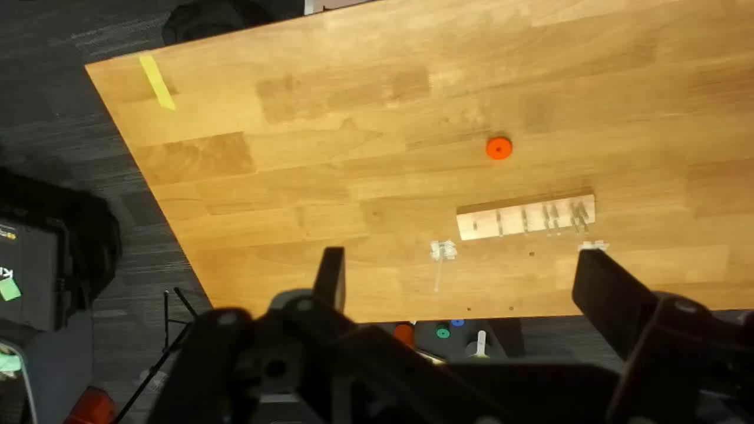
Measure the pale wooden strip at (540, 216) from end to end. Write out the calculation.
Physical span ≈ 21.9 cm
Endpoints: (457, 222), (595, 213)
Span in the image = sqrt((595 - 457)^2 + (222 - 213)^2) = 138 px
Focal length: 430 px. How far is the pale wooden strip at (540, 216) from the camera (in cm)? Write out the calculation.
Depth = focal length * physical span / span in the image = 430 * 21.9 / 138 = 68.2 cm
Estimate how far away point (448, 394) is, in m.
0.07
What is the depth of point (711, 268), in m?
0.72
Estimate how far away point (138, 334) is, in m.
2.26
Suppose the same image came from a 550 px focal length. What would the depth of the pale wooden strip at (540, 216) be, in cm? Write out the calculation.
Depth = focal length * physical span / span in the image = 550 * 21.9 / 138 = 87.3 cm
